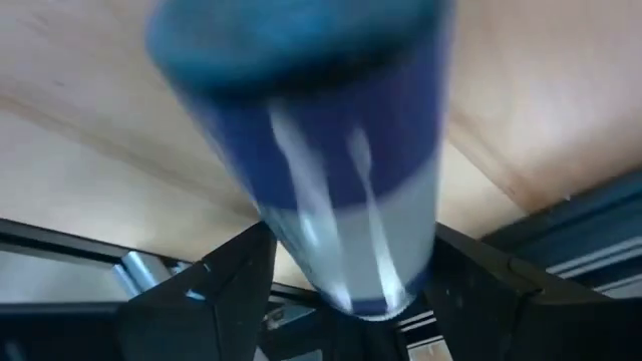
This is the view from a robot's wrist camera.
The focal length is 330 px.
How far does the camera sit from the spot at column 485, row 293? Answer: 6.7 cm.
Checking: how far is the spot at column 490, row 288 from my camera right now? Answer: 6.5 cm.
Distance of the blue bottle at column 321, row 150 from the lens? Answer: 6.1 cm.
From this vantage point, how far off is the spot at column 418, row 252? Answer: 8.3 cm.
